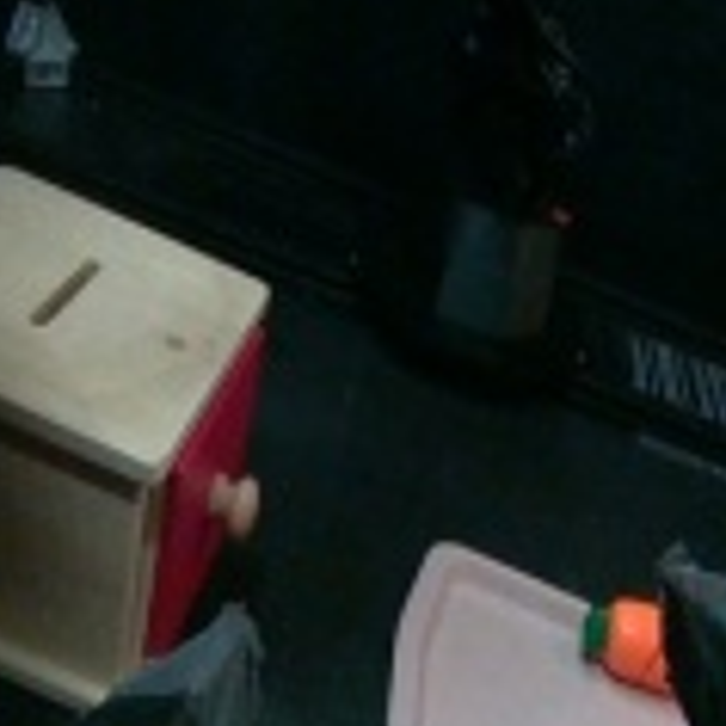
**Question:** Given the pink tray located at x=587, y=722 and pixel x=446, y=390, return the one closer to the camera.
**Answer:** the pink tray located at x=587, y=722

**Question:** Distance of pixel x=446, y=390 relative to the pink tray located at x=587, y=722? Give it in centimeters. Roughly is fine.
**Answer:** 27 centimetres

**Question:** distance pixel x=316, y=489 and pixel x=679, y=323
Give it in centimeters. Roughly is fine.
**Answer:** 55 centimetres

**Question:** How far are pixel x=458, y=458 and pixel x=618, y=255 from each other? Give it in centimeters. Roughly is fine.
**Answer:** 45 centimetres

